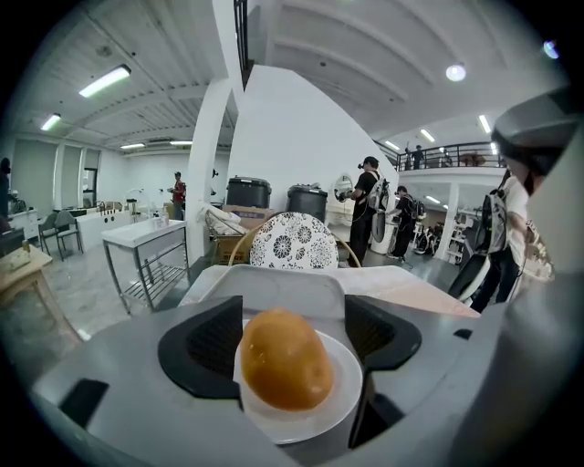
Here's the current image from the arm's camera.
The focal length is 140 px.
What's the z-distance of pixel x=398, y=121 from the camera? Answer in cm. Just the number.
418.9

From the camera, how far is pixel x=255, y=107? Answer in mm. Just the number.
1892

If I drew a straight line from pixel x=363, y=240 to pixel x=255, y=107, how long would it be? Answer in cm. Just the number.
283.7

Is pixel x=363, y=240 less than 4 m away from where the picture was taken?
Yes

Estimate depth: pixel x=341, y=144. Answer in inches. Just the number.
93.4

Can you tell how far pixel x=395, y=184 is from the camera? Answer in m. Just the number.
2.924

